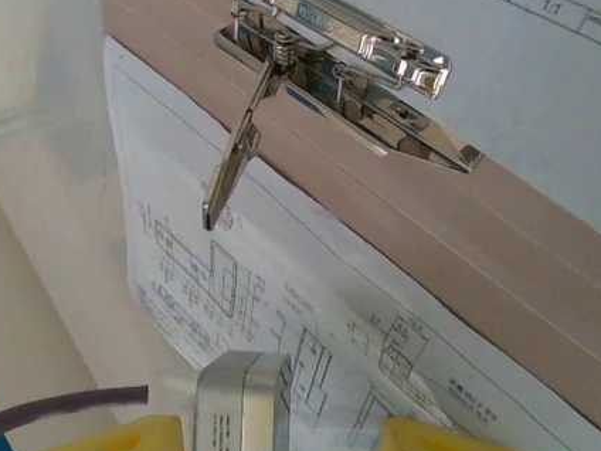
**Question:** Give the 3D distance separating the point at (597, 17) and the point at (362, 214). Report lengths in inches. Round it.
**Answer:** 3 inches

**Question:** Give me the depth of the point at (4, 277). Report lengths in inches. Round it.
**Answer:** 31 inches

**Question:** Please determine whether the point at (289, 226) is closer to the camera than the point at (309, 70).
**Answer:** no

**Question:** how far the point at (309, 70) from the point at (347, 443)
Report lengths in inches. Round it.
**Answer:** 7 inches

